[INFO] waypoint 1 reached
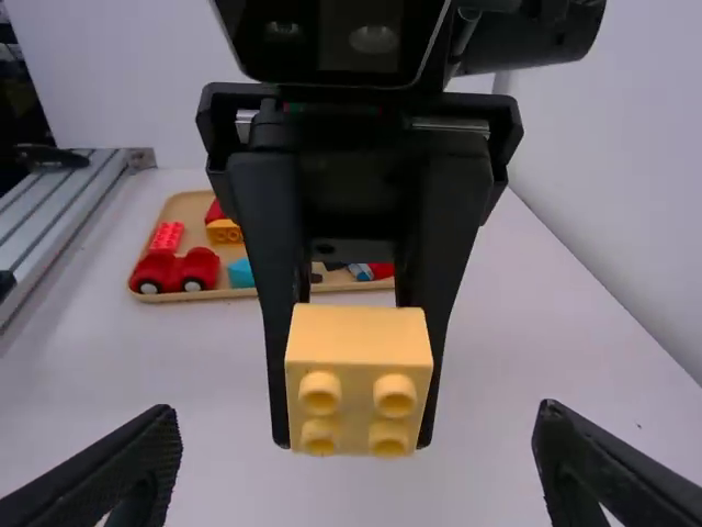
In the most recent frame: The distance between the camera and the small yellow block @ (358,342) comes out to ten centimetres.
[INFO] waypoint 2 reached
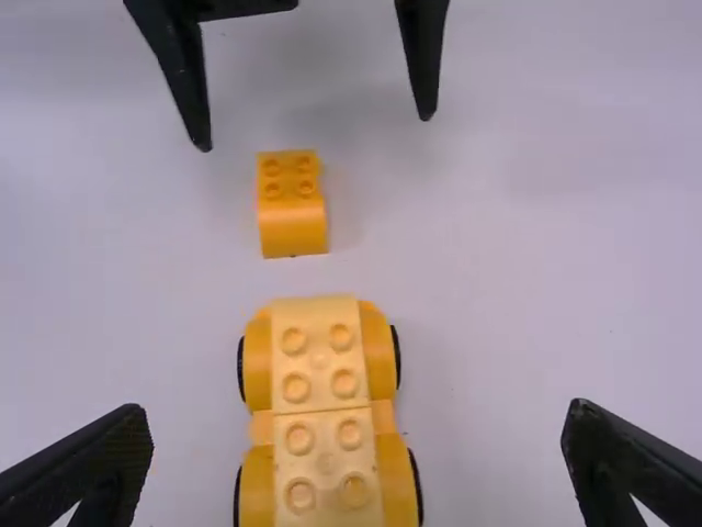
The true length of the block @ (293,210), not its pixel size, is five centimetres.
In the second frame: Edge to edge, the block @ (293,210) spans three centimetres.
